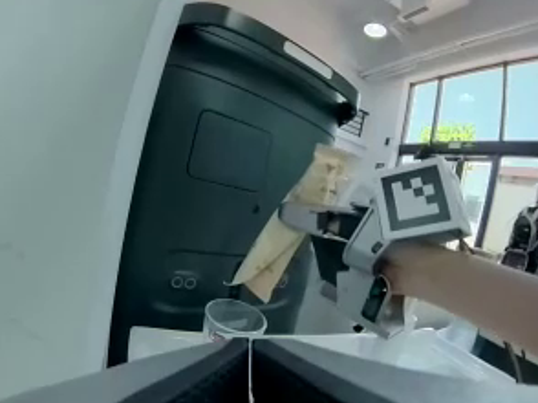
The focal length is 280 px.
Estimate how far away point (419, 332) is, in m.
0.60
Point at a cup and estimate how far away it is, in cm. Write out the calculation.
Pixel: (233, 325)
Endpoints: (205, 318), (264, 318)
Span in the image = 264 - 205 = 59 px
Physical span ≈ 8.0 cm
Depth = focal length × physical span / span in the image = 280 × 8.0 / 59 = 38.0 cm
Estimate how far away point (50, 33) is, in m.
0.13
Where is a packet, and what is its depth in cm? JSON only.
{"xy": [266, 261], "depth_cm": 33.9}
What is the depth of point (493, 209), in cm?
406.2
